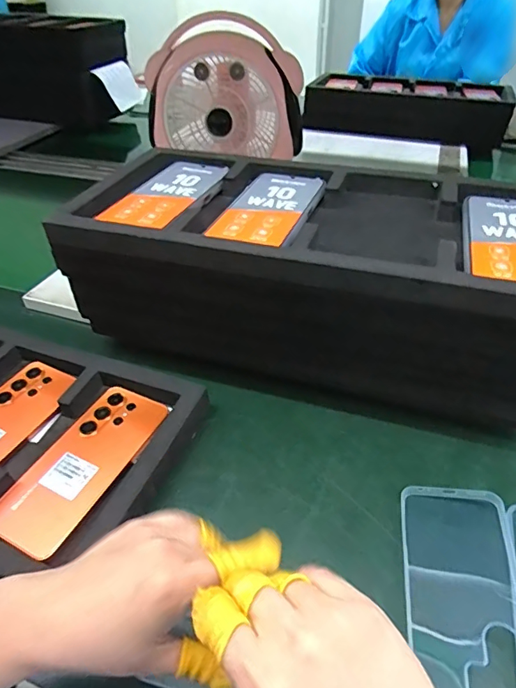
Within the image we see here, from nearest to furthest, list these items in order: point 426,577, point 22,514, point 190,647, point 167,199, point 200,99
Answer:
point 190,647
point 426,577
point 22,514
point 167,199
point 200,99

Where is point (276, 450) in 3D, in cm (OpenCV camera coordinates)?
(1.8, 10.4, 44.5)

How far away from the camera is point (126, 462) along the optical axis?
0.423m

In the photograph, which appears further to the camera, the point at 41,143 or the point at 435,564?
the point at 41,143

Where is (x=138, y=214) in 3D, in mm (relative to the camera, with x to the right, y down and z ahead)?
(-119, -129, 460)

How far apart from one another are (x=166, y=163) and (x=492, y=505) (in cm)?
49.6

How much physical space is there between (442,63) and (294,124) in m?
0.903

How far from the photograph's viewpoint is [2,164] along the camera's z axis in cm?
107.4

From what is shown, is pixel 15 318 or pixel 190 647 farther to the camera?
pixel 15 318

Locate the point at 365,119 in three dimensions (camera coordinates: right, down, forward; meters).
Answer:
(0.277, -0.578, 1.183)

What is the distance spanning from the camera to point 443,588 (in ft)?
1.138

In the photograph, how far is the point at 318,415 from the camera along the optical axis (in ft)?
1.564

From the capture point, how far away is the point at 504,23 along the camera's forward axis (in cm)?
128.2

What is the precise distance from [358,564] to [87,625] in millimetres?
214

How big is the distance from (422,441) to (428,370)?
0.076 metres

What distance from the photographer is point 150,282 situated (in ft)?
1.478

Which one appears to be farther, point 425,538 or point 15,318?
point 15,318

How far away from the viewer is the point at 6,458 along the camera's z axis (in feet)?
1.411

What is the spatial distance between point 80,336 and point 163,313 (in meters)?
0.166

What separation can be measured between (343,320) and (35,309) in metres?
0.444

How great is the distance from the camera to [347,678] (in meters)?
0.168

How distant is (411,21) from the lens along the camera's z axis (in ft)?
4.470

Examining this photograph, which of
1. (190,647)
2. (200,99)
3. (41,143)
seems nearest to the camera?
(190,647)
